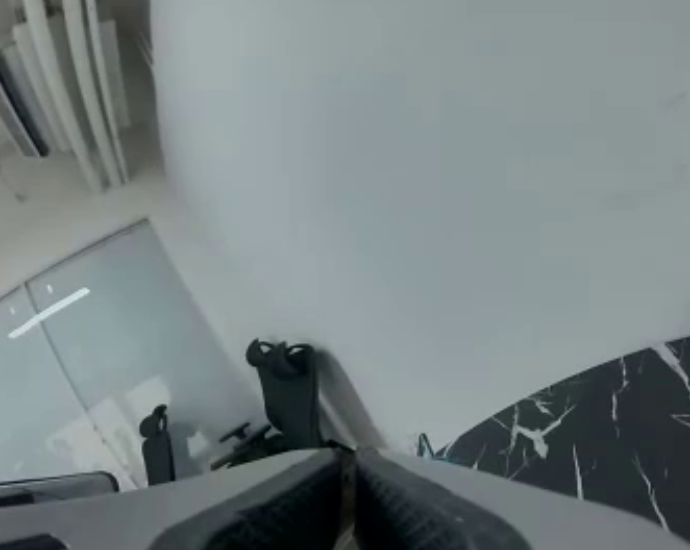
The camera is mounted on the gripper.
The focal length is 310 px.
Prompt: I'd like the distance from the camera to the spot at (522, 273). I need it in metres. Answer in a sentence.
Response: The spot at (522, 273) sits about 0.513 m away.

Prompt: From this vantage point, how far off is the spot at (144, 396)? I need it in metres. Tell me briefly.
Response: 2.012 m, roughly.

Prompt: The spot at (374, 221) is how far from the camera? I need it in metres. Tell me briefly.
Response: Depth: 0.760 m.

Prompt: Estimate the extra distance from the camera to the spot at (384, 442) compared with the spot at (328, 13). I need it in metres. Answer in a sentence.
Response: I'd say 0.920 m.

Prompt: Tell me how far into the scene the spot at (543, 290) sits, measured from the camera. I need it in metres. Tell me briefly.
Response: Around 0.493 m.

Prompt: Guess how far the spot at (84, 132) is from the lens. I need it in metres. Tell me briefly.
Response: Estimated at 1.736 m.

